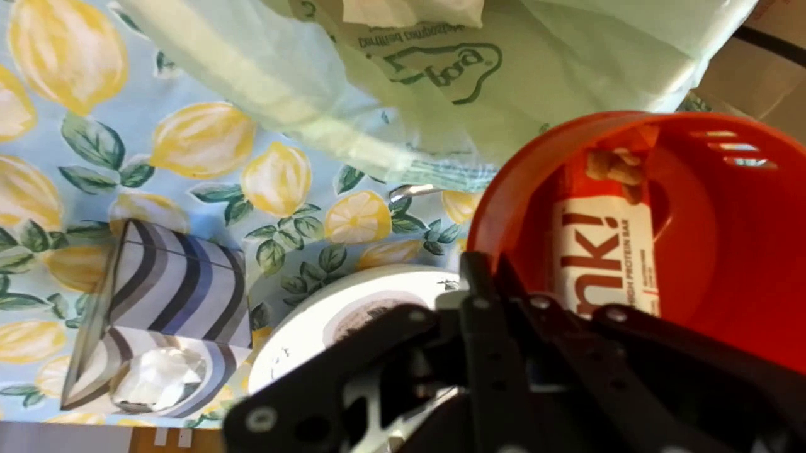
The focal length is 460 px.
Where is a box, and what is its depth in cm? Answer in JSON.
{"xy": [166, 309], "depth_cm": 37.2}
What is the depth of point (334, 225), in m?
0.507
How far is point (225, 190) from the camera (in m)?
0.439
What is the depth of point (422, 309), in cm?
12.0
